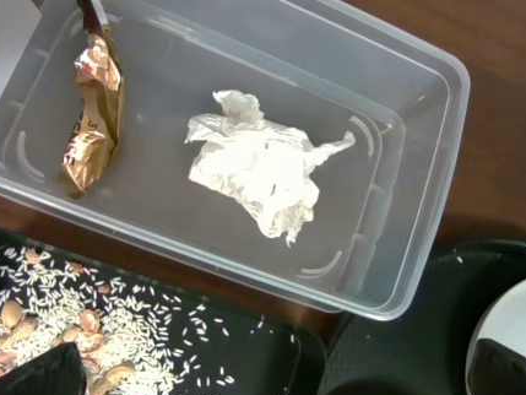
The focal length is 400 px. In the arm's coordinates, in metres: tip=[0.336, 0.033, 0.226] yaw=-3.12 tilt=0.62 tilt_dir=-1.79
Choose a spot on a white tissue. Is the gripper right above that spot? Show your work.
White tissue: pixel (260, 172)
Where the gripper would land: (228, 304)
Offset right in the image ≈ 0.018 m
Offset up in the image ≈ 0.100 m
Image right, in the arm's axes = (cos(yaw), sin(yaw)) = (cos(-3.12), sin(-3.12)) = (-1.000, -0.022)
Image up, in the arm's axes = (-sin(yaw), cos(yaw)) = (0.022, -1.000)
Move = offset right × image right + offset up × image up = 0.018 × (-1.000, -0.022) + 0.100 × (0.022, -1.000) = (-0.016, -0.100) m
Target = tip + move = (0.336, 0.033) + (-0.016, -0.100) = (0.320, -0.067) m
Distance to move = √((-0.016)² + (-0.100)²) = 0.101 m
Lined up (within 0.02 m)? 0.101 ≥ 0.02, so no
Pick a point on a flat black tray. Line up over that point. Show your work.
Flat black tray: pixel (254, 380)
Where the gripper would land: (228, 304)
Offset right in the image ≈ 0.022 m
Offset up in the image ≈ -0.061 m
Image right, in the arm's axes = (cos(yaw), sin(yaw)) = (cos(-3.12), sin(-3.12)) = (-1.000, -0.022)
Image up, in the arm's axes = (-sin(yaw), cos(yaw)) = (0.022, -1.000)
Move = offset right × image right + offset up × image up = 0.022 × (-1.000, -0.022) + (-0.061) × (0.022, -1.000) = (-0.023, 0.061) m
Target = tip + move = (0.336, 0.033) + (-0.023, 0.061) = (0.313, 0.094) m
Distance to move = √((-0.023)² + 0.061²) = 0.065 m
Lined up before moving (within 0.02 m)? 0.065 ≥ 0.02, so no
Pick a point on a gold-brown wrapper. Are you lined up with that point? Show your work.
Gold-brown wrapper: pixel (88, 117)
Where the gripper would land: (228, 304)
Offset right in the image ≈ -0.109 m
Offset up in the image ≈ 0.137 m
Image right, in the arm's axes = (cos(yaw), sin(yaw)) = (cos(-3.12), sin(-3.12)) = (-1.000, -0.022)
Image up, in the arm's axes = (-sin(yaw), cos(yaw)) = (0.022, -1.000)
Move = offset right × image right + offset up × image up = -0.109 × (-1.000, -0.022) + 0.137 × (0.022, -1.000) = (0.112, -0.135) m
Target = tip + move = (0.336, 0.033) + (0.112, -0.135) = (0.448, -0.102) m
Distance to move = √(0.112² + (-0.135)²) = 0.175 m
Lined up (within 0.02 m)? 0.175 ≥ 0.02, so no
